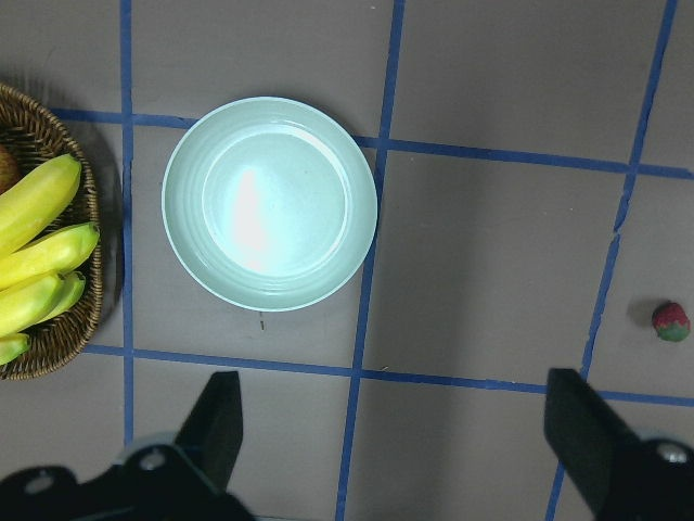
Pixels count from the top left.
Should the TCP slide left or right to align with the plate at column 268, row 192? left
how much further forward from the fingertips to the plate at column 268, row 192 about 0.325 meters
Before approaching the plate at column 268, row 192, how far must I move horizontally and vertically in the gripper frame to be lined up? 0.100 meters left, 0.034 meters up
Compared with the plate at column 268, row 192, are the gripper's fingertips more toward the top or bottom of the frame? bottom
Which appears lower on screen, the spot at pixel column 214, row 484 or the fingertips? the spot at pixel column 214, row 484
